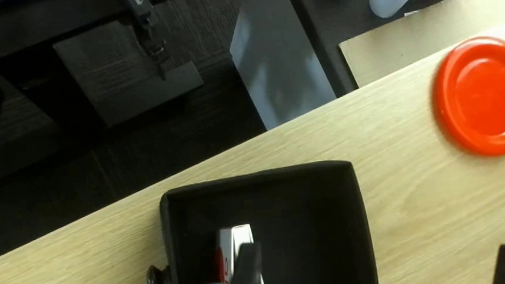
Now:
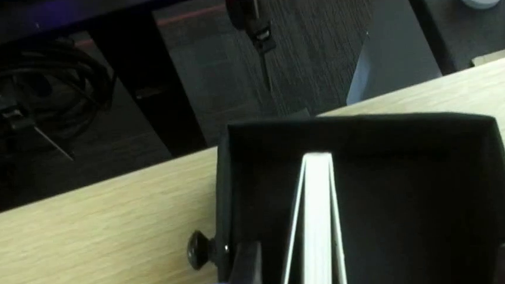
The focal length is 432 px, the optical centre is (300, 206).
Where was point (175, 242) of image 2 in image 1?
[129, 268]
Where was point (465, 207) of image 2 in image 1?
[337, 212]
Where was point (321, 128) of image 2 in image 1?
[233, 181]
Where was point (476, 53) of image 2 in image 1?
[341, 38]
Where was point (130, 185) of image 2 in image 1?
[81, 230]
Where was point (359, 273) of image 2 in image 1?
[270, 268]
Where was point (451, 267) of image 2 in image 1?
[330, 253]
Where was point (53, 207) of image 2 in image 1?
[18, 258]
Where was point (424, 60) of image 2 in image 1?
[299, 36]
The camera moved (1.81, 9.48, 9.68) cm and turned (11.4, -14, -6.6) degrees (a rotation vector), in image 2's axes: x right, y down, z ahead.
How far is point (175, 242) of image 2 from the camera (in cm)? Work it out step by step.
Same point in image 1: (129, 268)
Lens distortion: small
Corrected for the turn = (129, 268) rotated by (-11.4, 14, 6.6) degrees = (227, 338)
Shift in y = 338 - 242 = 96 px
Pixels from centre = 338 - 206 = 132 px
Depth = (focal length * move down - pixels from centre * move ahead) / shift = (432 * 9.48 - 132 * 9.68) / 96 = (4095.36 - 1277.76) / 96 = 2817.6 / 96 = 29.3 cm
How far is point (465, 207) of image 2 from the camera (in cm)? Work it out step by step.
Same point in image 1: (337, 212)
Lens distortion: small
Corrected for the turn = (337, 212) rotated by (-11.4, 14, 6.6) degrees = (444, 313)
Shift in y = 313 - 207 = 106 px
Pixels from centre = 313 - 206 = 107 px
Depth = (focal length * move down - pixels from centre * move ahead) / shift = (432 * 9.48 - 107 * 9.68) / 106 = (4095.36 - 1035.76) / 106 = 3059.6 / 106 = 28.9 cm
